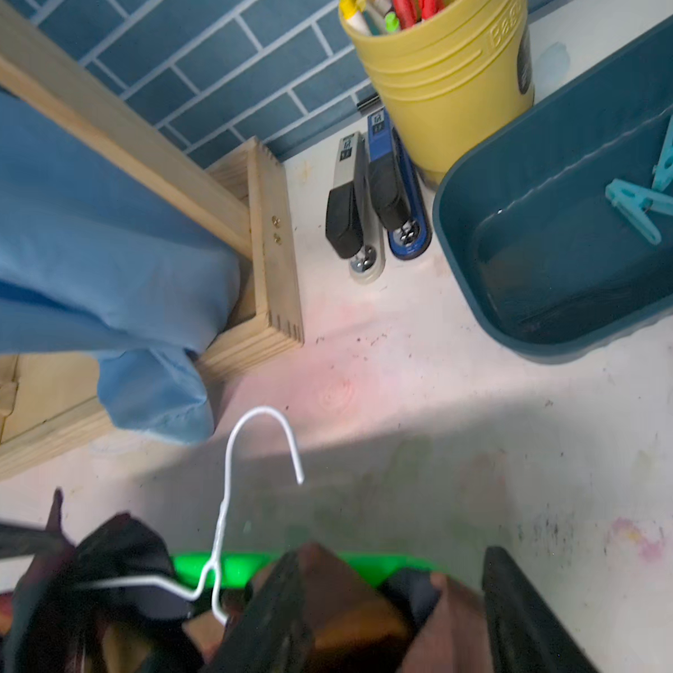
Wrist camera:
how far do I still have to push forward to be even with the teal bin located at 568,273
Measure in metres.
Looks like 0.226 metres.
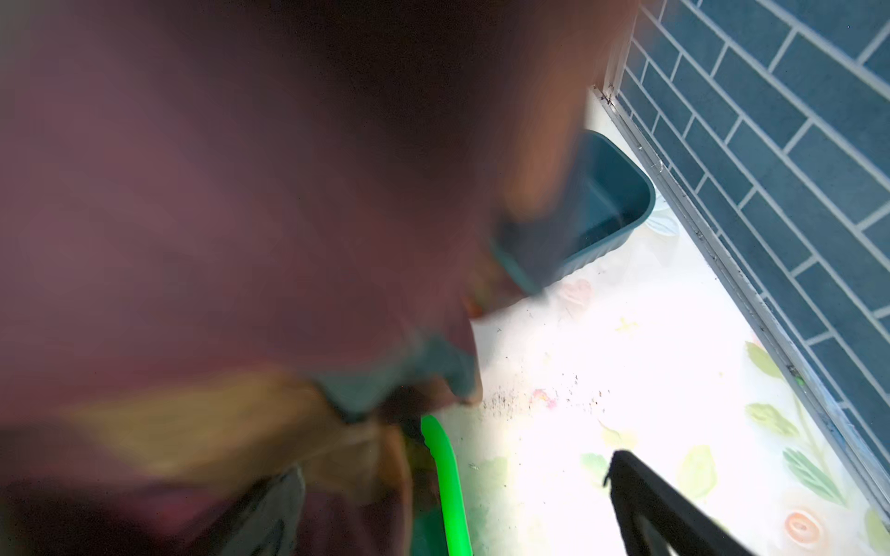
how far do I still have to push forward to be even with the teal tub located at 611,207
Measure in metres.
Looks like 0.376 metres.
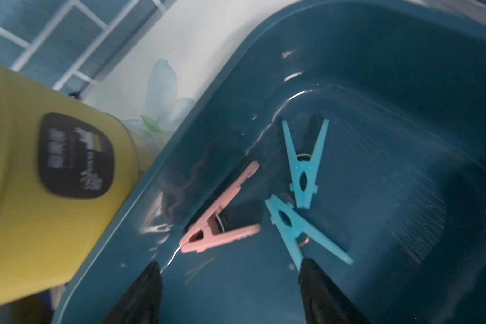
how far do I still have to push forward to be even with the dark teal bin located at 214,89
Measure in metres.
Looks like 0.051 metres.
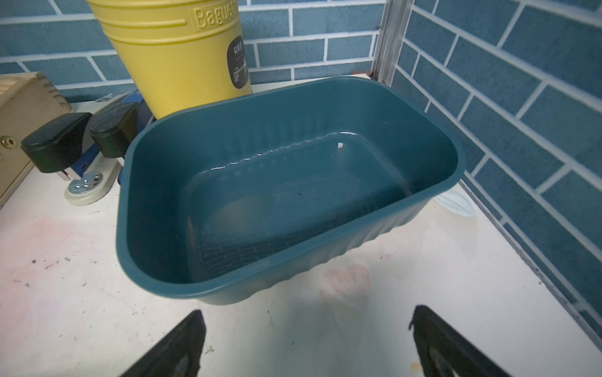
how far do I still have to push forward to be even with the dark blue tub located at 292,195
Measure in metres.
Looks like 0.135 metres.
